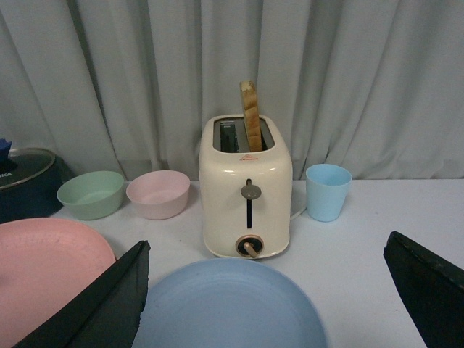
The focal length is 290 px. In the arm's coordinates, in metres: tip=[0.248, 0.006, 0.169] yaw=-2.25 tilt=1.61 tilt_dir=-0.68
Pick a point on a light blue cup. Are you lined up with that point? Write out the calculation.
Light blue cup: at (328, 190)
Spot straight below the gripper: below the picture
Offset right in the picture: about 0.141 m
Offset up in the picture: about 0.325 m
Picture right, in the arm's axes = (cos(yaw), sin(yaw)) = (cos(-2.25), sin(-2.25)) = (-0.628, -0.778)
Picture up, in the arm's axes = (-sin(yaw), cos(yaw)) = (0.778, -0.628)
Move = offset right * picture right + offset up * picture up = 0.141 * (-0.628, -0.778) + 0.325 * (0.778, -0.628) = (0.164, -0.314) m
New position = tip + move = (0.248, 0.006) + (0.164, -0.314) = (0.412, -0.308) m
Length of the move = sqrt(0.164^2 + (-0.314)^2) = 0.354 m
Lined up (within 0.02 m)? 0.354 >= 0.02, so no
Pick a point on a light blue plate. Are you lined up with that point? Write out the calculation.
Light blue plate: at (232, 305)
Spot straight below the gripper: below the picture
Offset right in the picture: about -0.016 m
Offset up in the picture: about 0.167 m
Picture right, in the arm's axes = (cos(yaw), sin(yaw)) = (cos(-2.25), sin(-2.25)) = (-0.628, -0.778)
Picture up, in the arm's axes = (-sin(yaw), cos(yaw)) = (0.778, -0.628)
Move = offset right * picture right + offset up * picture up = -0.016 * (-0.628, -0.778) + 0.167 * (0.778, -0.628) = (0.140, -0.092) m
New position = tip + move = (0.248, 0.006) + (0.140, -0.092) = (0.388, -0.086) m
Length of the move = sqrt(0.140^2 + (-0.092)^2) = 0.168 m
Lined up (within 0.02 m)? 0.168 >= 0.02, so no
